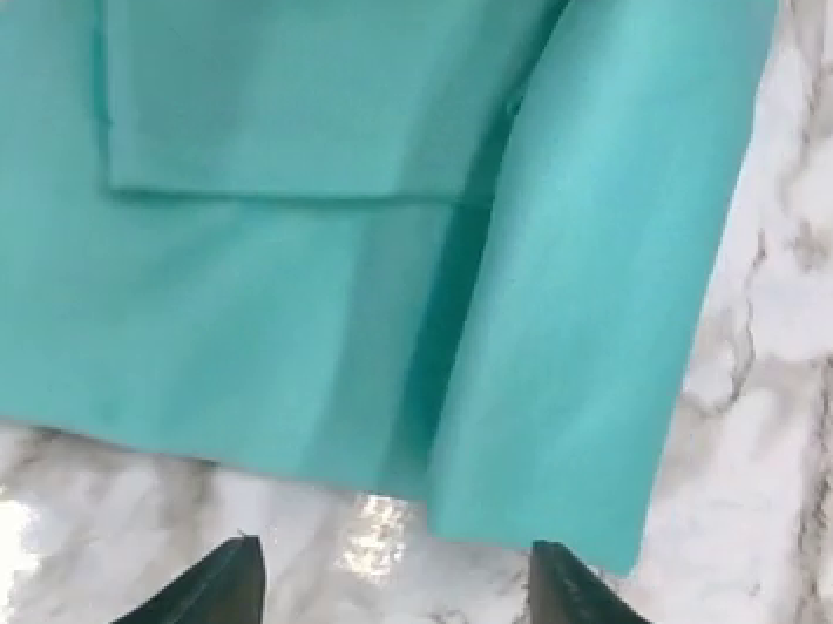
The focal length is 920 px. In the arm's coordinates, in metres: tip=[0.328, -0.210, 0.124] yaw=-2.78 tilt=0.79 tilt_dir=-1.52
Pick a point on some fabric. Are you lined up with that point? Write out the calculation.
Fabric: pixel (329, 177)
Going straight down, the gripper lands at: (297, 467)
Gap right in the image ≈ 0.009 m
Gap up in the image ≈ 0.076 m
Image right, in the arm's axes = (cos(yaw), sin(yaw)) = (cos(-2.78), sin(-2.78)) = (-0.935, -0.354)
Image up, in the arm's axes = (-sin(yaw), cos(yaw)) = (0.354, -0.935)
Move = gap right · image right + gap up · image up = 0.009 · (-0.935, -0.354) + 0.076 · (0.354, -0.935) = (0.018, -0.074) m
Target = tip + move = (0.328, -0.210) + (0.018, -0.074) = (0.346, -0.284) m
Length of the move = √(0.018² + (-0.074)²) = 0.076 m
Lined up (within 0.02 m)? 0.076 ≥ 0.02, so no
